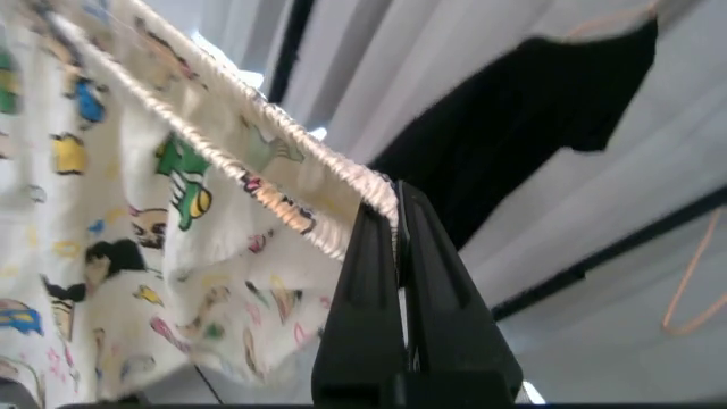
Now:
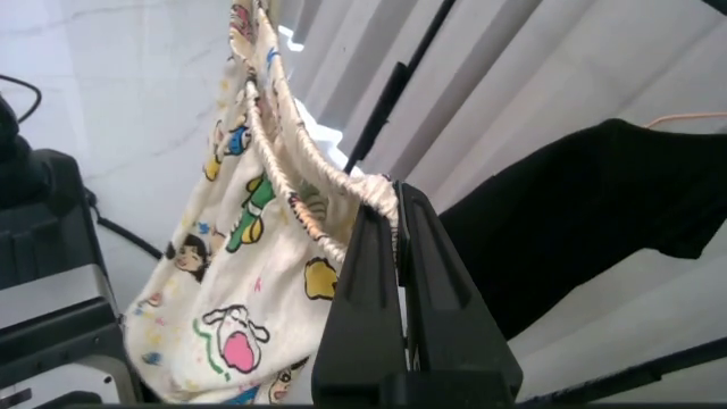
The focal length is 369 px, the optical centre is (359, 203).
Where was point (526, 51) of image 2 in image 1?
out of view
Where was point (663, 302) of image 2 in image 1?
[584, 204]
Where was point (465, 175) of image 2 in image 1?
[390, 108]
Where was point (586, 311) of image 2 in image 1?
[519, 224]
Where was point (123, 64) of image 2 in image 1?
out of view
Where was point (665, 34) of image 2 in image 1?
out of view
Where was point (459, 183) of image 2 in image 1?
[386, 117]
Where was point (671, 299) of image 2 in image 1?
[590, 200]
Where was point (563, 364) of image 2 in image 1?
[503, 274]
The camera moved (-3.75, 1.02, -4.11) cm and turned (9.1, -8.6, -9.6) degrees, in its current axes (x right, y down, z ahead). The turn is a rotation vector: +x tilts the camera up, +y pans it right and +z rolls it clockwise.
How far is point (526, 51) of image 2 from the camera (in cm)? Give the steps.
Same point in image 1: out of view, so can't triangulate
Depth by eye ≈ 97.5 cm
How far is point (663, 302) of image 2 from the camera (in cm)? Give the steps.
Same point in image 1: (584, 204)
Lens distortion: too large to triangulate
Depth by eye ≈ 79.4 cm
